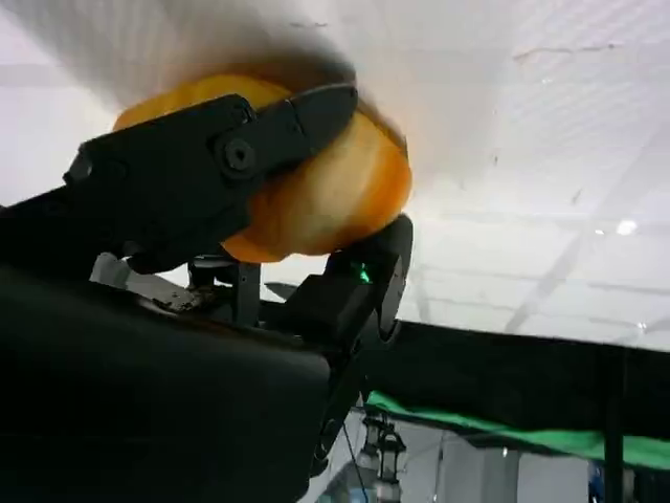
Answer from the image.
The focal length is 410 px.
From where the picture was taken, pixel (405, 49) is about 111 millimetres away.
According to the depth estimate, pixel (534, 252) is 226 millimetres from the camera.
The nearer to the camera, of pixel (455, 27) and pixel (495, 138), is pixel (455, 27).
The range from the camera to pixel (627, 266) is 220 millimetres.
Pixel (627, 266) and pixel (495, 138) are 138 millimetres apart.
